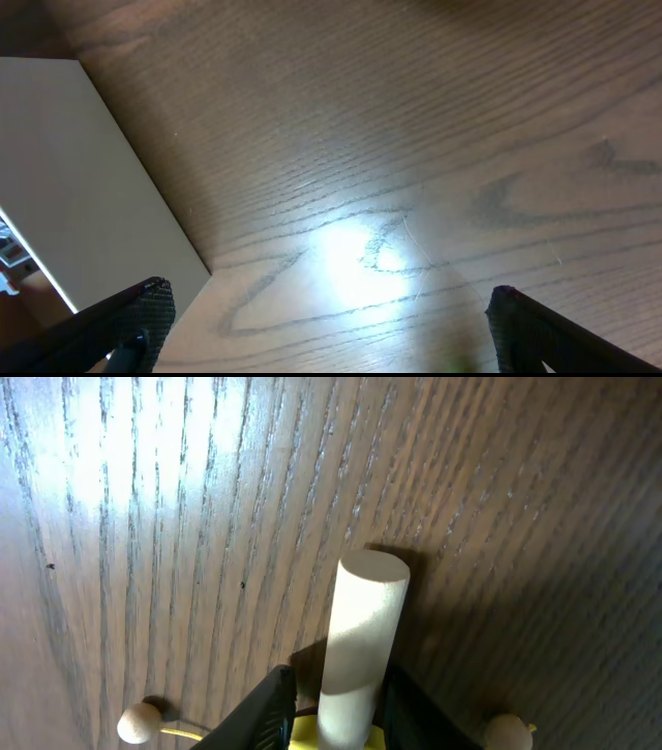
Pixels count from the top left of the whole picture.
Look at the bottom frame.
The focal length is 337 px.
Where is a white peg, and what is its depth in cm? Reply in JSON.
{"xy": [361, 626], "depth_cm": 7.1}
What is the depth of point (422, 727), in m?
0.060
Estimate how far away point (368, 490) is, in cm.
7.5
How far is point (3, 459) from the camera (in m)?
0.081
